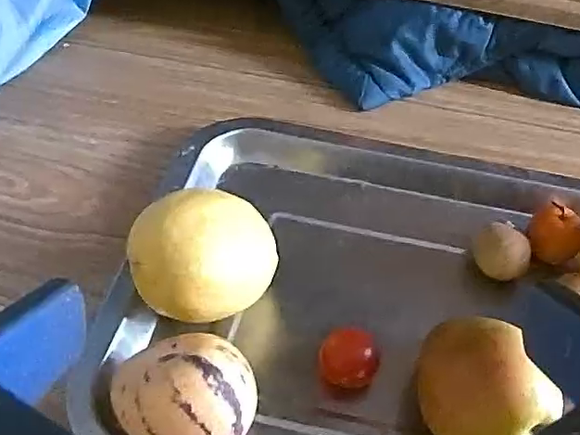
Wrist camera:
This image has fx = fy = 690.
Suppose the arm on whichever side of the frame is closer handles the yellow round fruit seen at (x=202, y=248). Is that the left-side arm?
yes
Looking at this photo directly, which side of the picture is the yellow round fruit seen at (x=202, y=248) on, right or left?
left
